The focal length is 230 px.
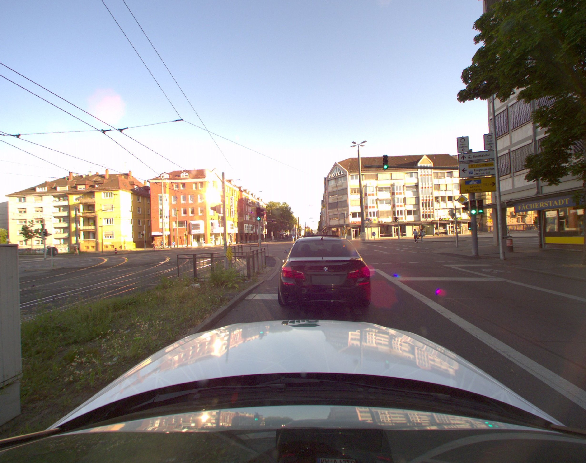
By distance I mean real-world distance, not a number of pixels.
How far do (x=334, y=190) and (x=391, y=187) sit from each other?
45.6 feet

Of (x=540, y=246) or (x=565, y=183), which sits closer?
(x=565, y=183)

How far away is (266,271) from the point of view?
9199mm

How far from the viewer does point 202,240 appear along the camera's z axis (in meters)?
62.5

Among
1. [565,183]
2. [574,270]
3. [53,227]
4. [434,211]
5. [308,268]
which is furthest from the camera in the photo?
[53,227]

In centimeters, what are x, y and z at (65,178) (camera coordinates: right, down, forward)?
(-6409, -1463, 6633)

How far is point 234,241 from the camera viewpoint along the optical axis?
66.4m

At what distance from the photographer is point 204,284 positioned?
724 centimetres

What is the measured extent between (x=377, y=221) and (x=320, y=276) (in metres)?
54.9

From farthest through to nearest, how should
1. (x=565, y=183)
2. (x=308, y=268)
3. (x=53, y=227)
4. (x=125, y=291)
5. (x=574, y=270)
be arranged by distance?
(x=53, y=227) → (x=565, y=183) → (x=574, y=270) → (x=125, y=291) → (x=308, y=268)

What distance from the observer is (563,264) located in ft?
27.7

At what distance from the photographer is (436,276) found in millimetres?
7573

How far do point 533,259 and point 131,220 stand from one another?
242 feet

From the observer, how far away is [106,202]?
2260 inches

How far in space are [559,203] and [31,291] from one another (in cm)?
1837

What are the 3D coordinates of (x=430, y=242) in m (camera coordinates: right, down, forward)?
(15.18, 1.25, 25.07)

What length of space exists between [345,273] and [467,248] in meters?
17.4

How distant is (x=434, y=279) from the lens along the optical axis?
705 centimetres

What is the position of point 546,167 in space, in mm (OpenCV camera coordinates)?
(11427, -2847, 10170)

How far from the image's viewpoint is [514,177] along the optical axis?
1575cm

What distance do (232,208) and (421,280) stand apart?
6171 cm

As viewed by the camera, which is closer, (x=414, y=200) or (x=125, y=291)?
(x=125, y=291)
